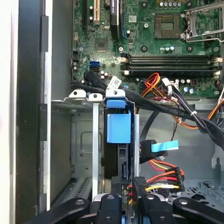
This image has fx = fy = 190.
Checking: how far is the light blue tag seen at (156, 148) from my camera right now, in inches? ~5.8 inches
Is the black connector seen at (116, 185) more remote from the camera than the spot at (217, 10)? no
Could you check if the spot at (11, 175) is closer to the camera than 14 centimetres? no
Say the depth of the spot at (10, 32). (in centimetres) ~33.9 centimetres
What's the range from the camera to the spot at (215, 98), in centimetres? ~30.7 centimetres
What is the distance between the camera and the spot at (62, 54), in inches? ~10.1 inches
